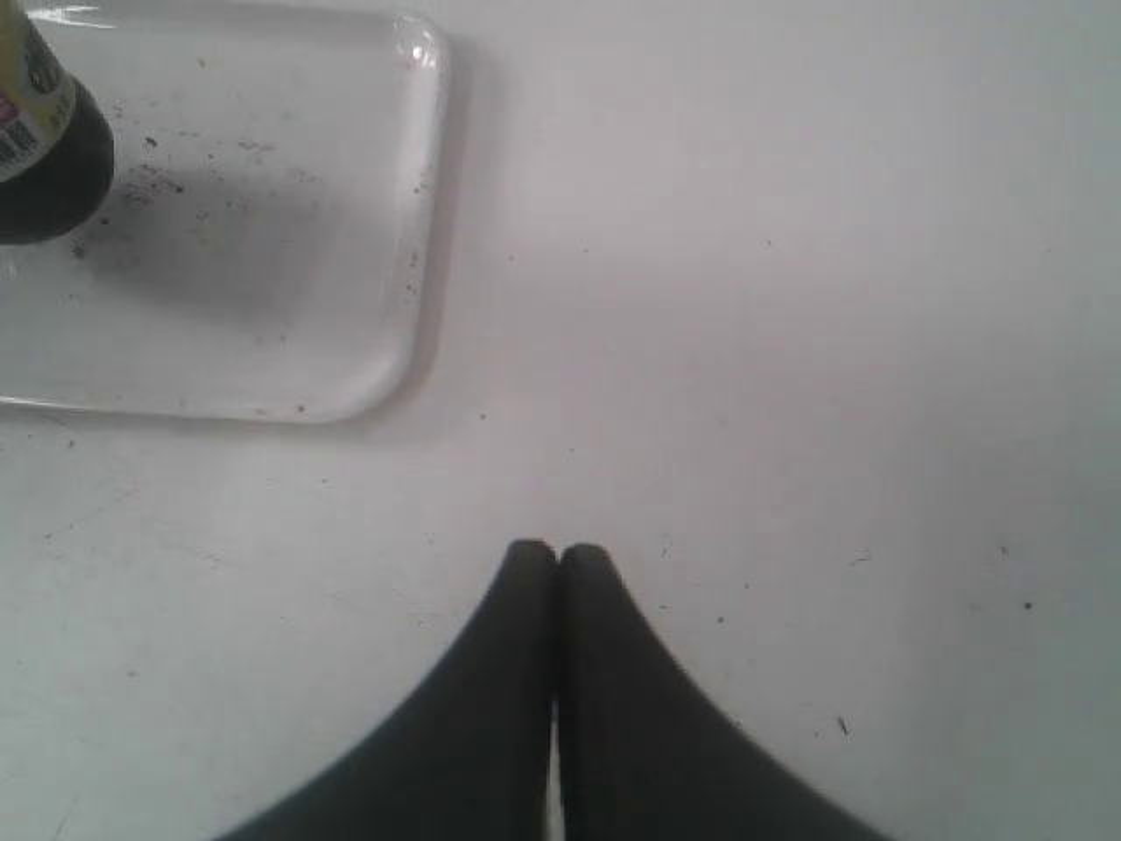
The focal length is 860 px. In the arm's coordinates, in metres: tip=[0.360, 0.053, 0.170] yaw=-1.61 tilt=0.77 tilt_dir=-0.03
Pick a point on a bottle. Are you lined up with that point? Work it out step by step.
Bottle: at (56, 139)
Where the gripper would land if it went straight down: (549, 699)
Offset right in the image: about -0.161 m
Offset up in the image: about 0.164 m
Image right, in the arm's axes = (cos(yaw), sin(yaw)) = (cos(-1.61), sin(-1.61)) = (-0.039, -0.999)
Image up, in the arm's axes = (-sin(yaw), cos(yaw)) = (0.999, -0.039)
Move = offset right * image right + offset up * image up = -0.161 * (-0.039, -0.999) + 0.164 * (0.999, -0.039) = (0.170, 0.154) m
New position = tip + move = (0.360, 0.053) + (0.170, 0.154) = (0.530, 0.207) m
Distance to move = sqrt(0.170^2 + 0.154^2) = 0.229 m
Lined up (within 0.02 m)? 0.229 >= 0.02, so no
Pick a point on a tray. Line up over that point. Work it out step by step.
Tray: at (242, 279)
Where the gripper would land if it went straight down: (549, 699)
Offset right in the image: about -0.117 m
Offset up in the image: about 0.147 m
Image right, in the arm's axes = (cos(yaw), sin(yaw)) = (cos(-1.61), sin(-1.61)) = (-0.039, -0.999)
Image up, in the arm's axes = (-sin(yaw), cos(yaw)) = (0.999, -0.039)
Move = offset right * image right + offset up * image up = -0.117 * (-0.039, -0.999) + 0.147 * (0.999, -0.039) = (0.151, 0.111) m
New position = tip + move = (0.360, 0.053) + (0.151, 0.111) = (0.511, 0.164) m
Distance to move = sqrt(0.151^2 + 0.111^2) = 0.187 m
Lined up already (within 0.02 m)? 0.187 >= 0.02, so no
